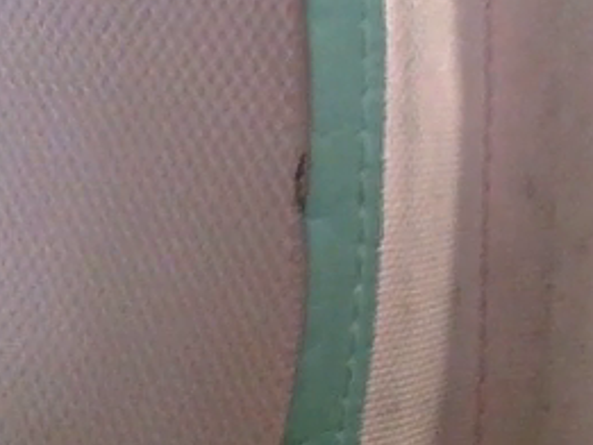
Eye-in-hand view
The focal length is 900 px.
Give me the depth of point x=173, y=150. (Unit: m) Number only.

0.12

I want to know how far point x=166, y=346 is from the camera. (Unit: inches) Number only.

5

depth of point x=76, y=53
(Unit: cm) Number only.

12

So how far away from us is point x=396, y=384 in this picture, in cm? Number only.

10

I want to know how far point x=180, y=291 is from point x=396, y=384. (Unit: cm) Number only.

3

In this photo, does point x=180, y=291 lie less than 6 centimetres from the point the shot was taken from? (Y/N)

N

